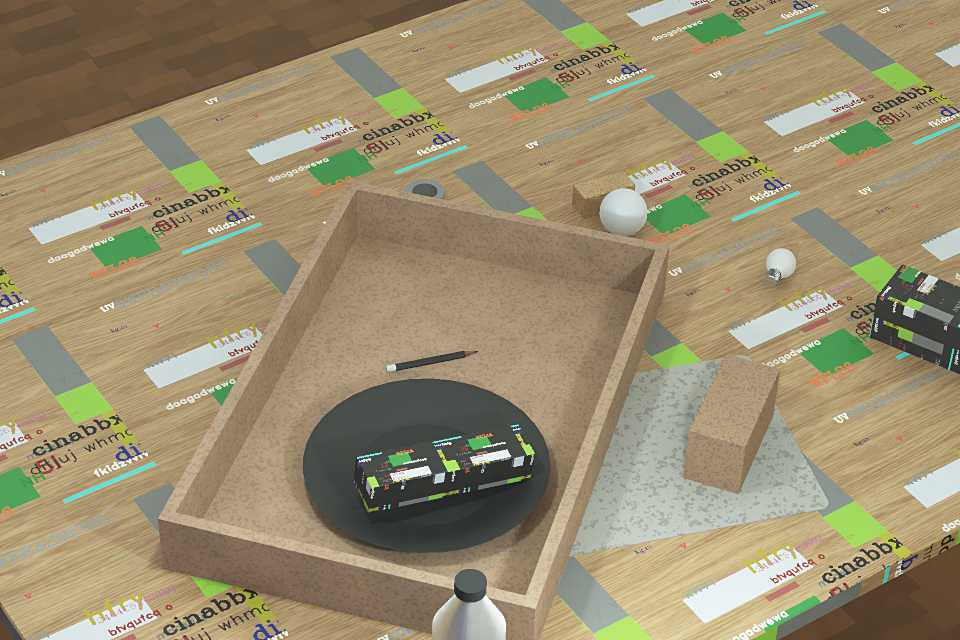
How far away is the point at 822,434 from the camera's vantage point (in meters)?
2.47

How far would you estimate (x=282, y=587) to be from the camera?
88.69 inches

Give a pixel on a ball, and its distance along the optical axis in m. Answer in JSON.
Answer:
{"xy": [623, 212], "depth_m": 2.689}

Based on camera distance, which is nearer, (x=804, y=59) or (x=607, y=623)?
(x=607, y=623)

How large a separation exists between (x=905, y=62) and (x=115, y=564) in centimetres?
136.7

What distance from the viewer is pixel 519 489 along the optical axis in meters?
2.37

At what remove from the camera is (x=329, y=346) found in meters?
2.56

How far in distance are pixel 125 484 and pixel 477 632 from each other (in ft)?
1.76

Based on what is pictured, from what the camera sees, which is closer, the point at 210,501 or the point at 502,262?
the point at 210,501

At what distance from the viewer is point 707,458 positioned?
2376 millimetres

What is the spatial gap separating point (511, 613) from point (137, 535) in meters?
0.43

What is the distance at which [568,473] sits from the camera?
2.41 meters

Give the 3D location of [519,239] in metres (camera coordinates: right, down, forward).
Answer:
(0.048, -0.097, 2.642)

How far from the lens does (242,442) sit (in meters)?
2.42

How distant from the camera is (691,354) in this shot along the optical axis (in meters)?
2.57

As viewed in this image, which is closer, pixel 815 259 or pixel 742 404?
pixel 742 404

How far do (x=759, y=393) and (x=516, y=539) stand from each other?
31.7 cm

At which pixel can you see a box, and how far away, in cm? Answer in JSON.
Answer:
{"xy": [731, 423], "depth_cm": 236.9}

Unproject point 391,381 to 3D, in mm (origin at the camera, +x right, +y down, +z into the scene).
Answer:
(-101, 70, 2513)
